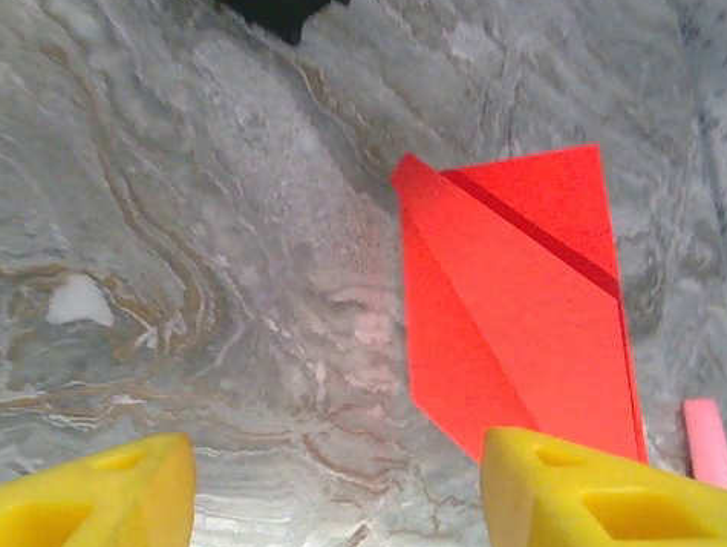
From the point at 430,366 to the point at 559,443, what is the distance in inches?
7.69

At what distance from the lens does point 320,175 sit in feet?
0.922

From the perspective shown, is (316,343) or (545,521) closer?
(545,521)

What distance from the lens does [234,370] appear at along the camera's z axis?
23.6 centimetres

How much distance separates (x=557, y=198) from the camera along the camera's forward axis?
23.8 cm

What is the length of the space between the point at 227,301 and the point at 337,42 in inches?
5.91

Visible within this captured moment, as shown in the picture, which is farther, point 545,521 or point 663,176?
point 663,176

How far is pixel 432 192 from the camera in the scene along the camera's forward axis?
0.253 m

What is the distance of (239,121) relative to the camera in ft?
0.836

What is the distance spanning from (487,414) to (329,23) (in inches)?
8.02

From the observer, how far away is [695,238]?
555 millimetres

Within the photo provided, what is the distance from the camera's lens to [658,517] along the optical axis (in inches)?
2.89

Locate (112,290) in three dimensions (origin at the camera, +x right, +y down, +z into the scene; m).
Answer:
(-0.089, 0.006, 0.209)

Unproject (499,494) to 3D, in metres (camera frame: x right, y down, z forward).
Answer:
(0.019, 0.031, 0.088)

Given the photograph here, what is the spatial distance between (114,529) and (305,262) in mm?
206

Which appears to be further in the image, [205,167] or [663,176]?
[663,176]

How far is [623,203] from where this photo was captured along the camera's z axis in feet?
1.561

